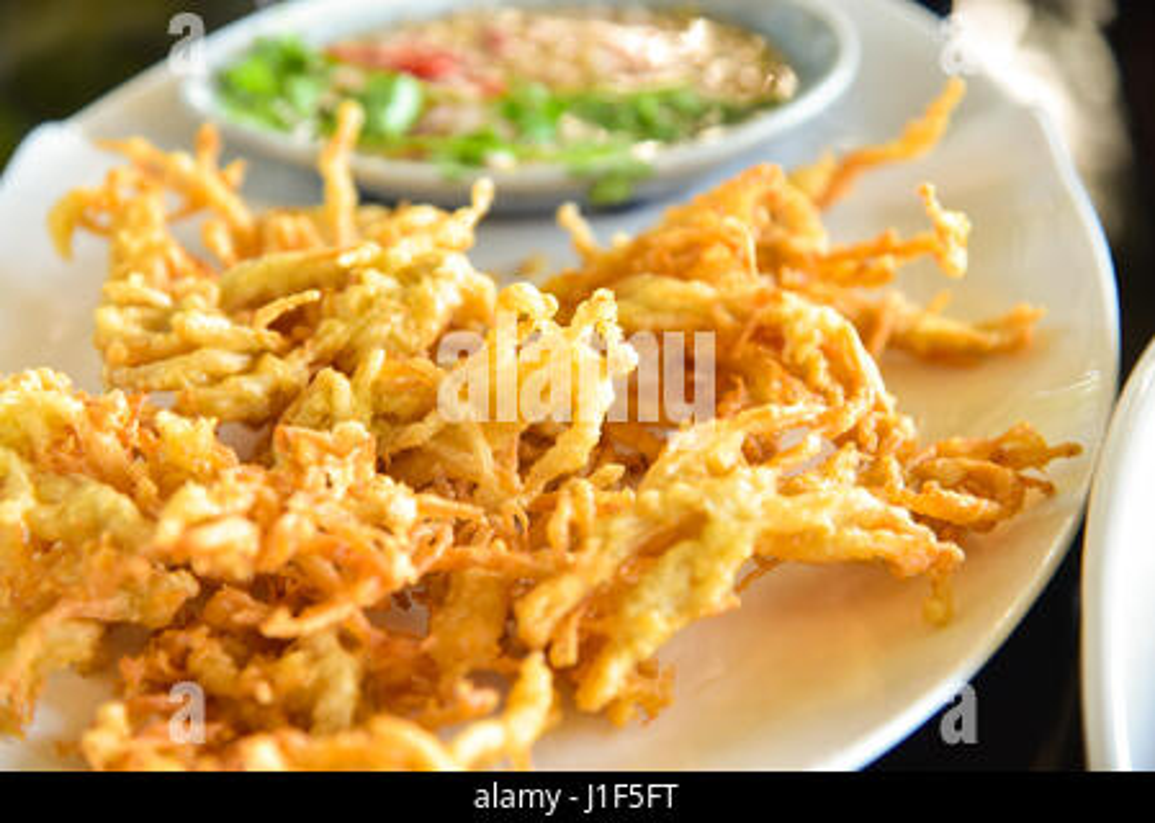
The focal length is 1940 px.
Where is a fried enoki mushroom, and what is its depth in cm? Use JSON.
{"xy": [263, 281], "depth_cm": 34.0}
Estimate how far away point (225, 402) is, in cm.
31.8
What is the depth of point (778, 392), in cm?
32.2
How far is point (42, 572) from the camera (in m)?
0.291
